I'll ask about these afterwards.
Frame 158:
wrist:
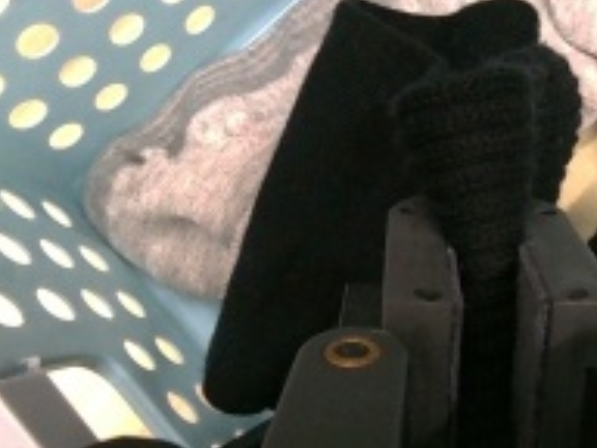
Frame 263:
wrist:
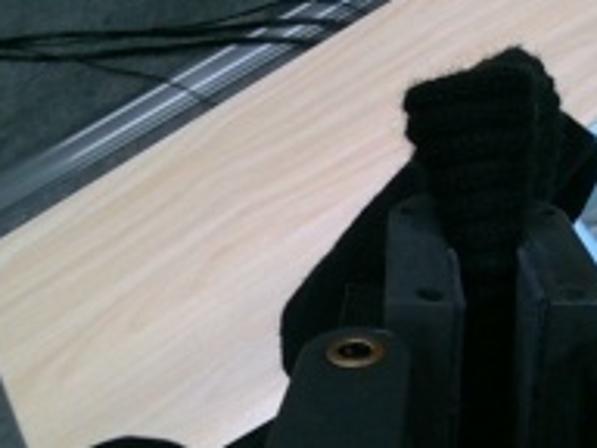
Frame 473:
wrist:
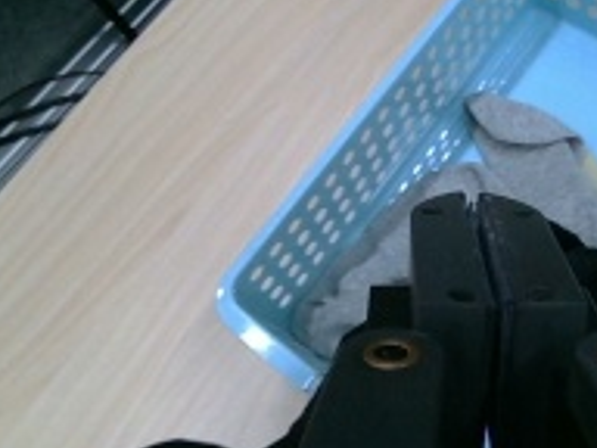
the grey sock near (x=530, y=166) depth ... 384 mm
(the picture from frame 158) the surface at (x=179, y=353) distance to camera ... 179 mm
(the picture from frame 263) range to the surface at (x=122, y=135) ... 1360 mm
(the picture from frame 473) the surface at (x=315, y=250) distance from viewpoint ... 381 mm
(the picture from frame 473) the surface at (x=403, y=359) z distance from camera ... 74 mm
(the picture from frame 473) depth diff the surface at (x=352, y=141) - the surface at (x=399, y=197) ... -58 mm
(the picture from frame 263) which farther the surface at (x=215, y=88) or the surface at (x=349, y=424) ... the surface at (x=215, y=88)
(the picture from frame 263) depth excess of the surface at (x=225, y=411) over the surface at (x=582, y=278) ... 315 mm
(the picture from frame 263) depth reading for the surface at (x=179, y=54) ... 1416 mm
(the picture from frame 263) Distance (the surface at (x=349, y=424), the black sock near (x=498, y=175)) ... 46 mm
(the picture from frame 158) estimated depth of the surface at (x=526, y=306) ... 87 mm
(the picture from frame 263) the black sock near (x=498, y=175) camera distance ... 94 mm
